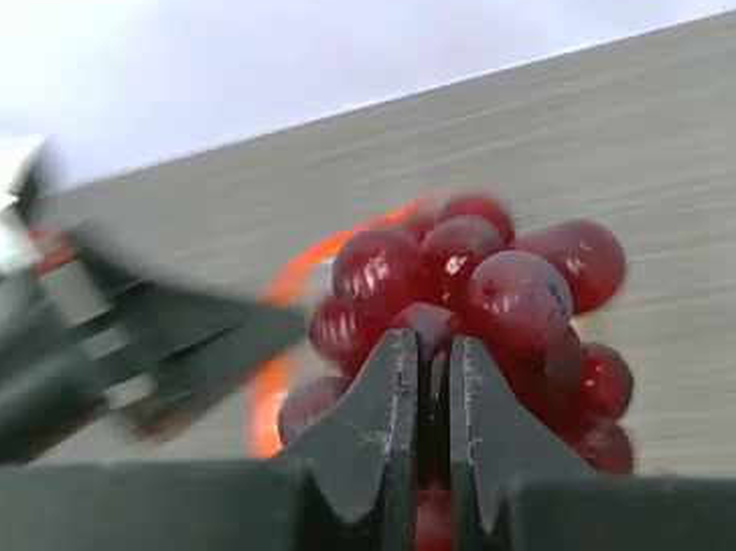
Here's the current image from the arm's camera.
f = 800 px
How far off is the point at [9, 408] from whoever took this picture? Give it in meters. Roughly is fine.
=> 0.34 meters
Need the farther of the point at [118, 452] and the point at [47, 339] from the camera.
=> the point at [118, 452]
Depth difference? the point at [203, 90] vs. the point at [398, 3]. Give it in meters. Roughly is fine.
=> 0.11 meters
Out of the point at [248, 59] and the point at [19, 347], which is closer in?
=> the point at [19, 347]
